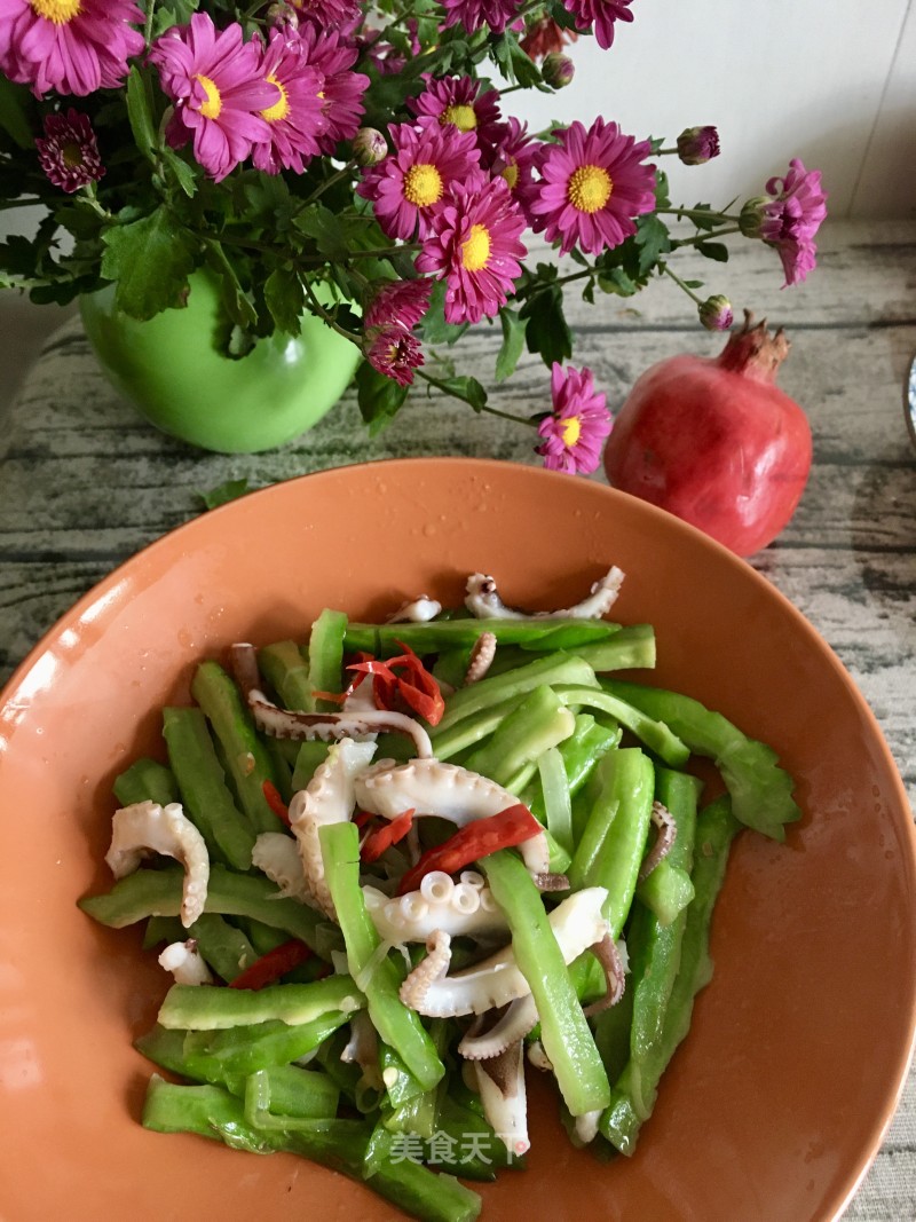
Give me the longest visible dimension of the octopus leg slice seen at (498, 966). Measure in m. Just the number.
0.065
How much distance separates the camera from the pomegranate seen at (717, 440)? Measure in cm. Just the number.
54.3
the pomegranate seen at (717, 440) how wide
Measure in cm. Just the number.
8.0
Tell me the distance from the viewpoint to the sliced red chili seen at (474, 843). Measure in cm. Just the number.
43.3
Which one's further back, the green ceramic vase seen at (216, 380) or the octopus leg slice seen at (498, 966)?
green ceramic vase
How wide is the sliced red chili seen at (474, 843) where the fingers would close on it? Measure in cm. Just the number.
1.1
